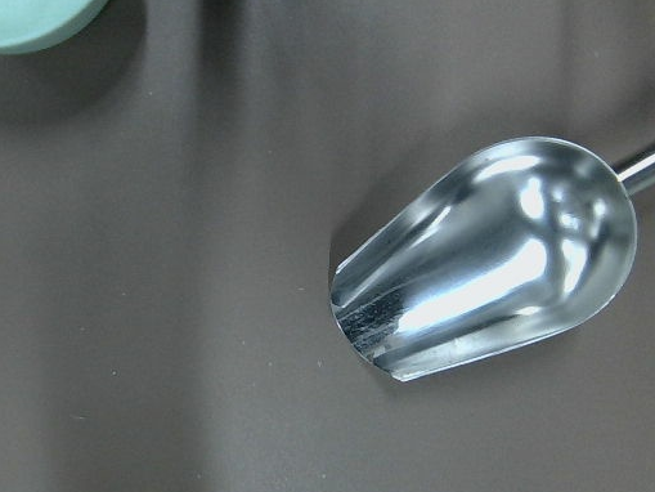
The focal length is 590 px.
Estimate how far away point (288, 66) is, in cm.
32.2
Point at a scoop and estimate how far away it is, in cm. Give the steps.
Pixel: (515, 249)
Edges: (469, 157), (531, 341)
Size in pixels = sqrt((531 - 469)**2 + (341 - 157)**2) = 194 px
Physical size ~ 9.8 cm
Distance = focal length * physical size / size in pixels = 590 * 9.8 / 194 = 29.8 cm
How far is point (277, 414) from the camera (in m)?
0.331
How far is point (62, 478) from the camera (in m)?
0.335
